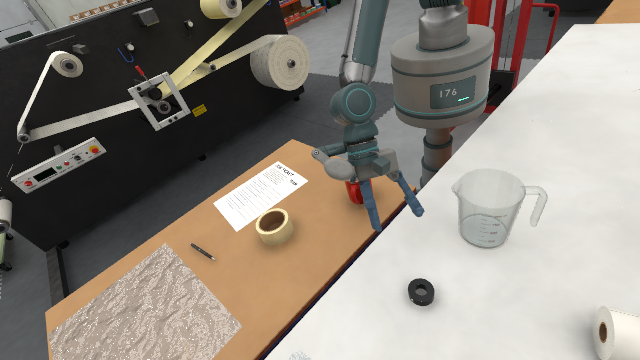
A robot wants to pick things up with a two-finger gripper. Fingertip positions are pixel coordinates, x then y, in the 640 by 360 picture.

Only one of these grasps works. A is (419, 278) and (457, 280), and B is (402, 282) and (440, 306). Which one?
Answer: B

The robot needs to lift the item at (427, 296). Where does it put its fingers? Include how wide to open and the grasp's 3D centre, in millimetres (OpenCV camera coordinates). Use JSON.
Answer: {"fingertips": [[402, 292], [440, 295]], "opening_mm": 73, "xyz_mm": [210, 236, 598]}

